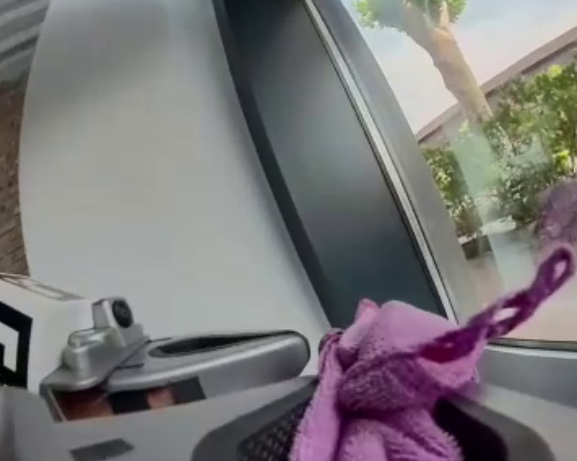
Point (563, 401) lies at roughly 7.9cm from the camera.
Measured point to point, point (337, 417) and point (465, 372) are 4.9cm apart.
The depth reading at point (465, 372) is 6.2cm.
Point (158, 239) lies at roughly 24.9cm from the camera.
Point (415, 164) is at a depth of 26.0cm.
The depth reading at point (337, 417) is 7.2cm.
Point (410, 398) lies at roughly 6.4cm from the camera.
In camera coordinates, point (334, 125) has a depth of 26.1cm.
